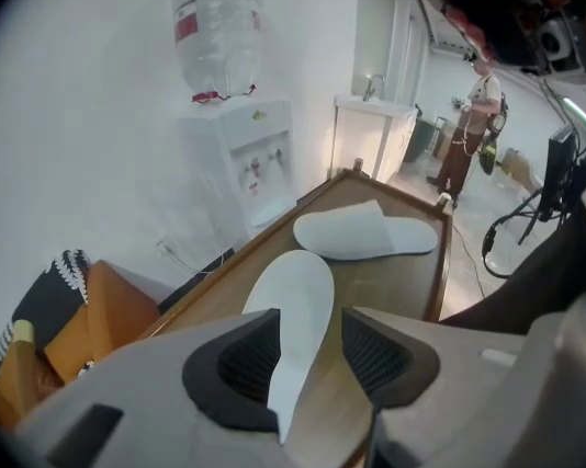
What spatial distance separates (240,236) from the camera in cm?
72.0

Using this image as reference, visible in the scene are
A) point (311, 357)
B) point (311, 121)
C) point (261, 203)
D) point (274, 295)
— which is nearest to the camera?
point (311, 357)

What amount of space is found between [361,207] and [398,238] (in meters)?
0.091

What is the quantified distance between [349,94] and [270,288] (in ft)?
5.077

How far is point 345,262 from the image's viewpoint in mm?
252

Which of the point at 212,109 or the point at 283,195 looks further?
the point at 283,195

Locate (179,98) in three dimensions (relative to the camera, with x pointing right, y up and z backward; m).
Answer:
(-0.408, 0.464, -0.420)

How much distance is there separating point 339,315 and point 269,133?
516 millimetres

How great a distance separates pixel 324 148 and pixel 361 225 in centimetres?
115.9

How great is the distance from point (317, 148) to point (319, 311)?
1197 millimetres

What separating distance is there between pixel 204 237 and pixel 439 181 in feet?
8.338

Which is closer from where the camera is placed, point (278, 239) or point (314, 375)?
point (314, 375)

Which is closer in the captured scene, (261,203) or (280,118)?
(280,118)

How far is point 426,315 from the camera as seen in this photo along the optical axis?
0.179 meters

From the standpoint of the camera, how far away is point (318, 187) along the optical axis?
55.53 inches

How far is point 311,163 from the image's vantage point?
116.9 centimetres

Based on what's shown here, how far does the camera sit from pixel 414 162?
6.714 ft

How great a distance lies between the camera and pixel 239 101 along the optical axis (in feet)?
1.304

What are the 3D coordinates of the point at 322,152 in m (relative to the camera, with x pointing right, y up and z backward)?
(0.219, 0.638, -1.199)

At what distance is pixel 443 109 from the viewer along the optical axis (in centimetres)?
242.5

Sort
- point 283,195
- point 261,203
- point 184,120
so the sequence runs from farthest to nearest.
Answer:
point 283,195 > point 261,203 > point 184,120

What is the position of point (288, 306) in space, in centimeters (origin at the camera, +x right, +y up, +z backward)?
(-0.7, -9.0, -19.8)

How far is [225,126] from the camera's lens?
0.356 m
